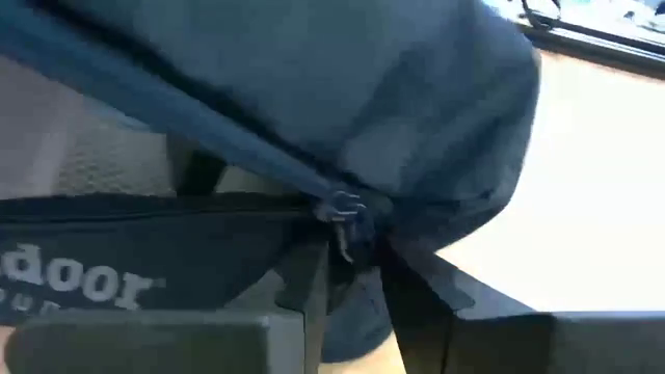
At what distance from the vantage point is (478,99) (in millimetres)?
92

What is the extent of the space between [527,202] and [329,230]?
0.192 meters

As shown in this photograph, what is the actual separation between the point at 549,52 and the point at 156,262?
0.488 m

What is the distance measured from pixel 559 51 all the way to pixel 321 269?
476 millimetres

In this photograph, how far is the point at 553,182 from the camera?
25.4 cm

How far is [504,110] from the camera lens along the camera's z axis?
0.306 ft

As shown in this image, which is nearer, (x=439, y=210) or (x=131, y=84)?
(x=131, y=84)

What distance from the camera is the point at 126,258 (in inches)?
4.16

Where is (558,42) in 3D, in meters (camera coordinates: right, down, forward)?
(0.272, -0.176, 0.402)

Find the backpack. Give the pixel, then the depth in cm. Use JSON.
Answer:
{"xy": [312, 95], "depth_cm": 8.5}

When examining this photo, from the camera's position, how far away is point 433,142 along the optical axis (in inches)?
3.80

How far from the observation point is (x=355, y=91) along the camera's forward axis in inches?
3.37

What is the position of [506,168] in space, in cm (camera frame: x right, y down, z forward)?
(5.3, -0.6, 10.3)

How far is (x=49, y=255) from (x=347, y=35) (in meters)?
0.111

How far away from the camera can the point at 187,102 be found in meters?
0.079

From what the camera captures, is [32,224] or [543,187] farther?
[543,187]

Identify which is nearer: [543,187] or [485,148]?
[485,148]

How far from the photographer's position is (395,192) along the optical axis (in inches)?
3.95
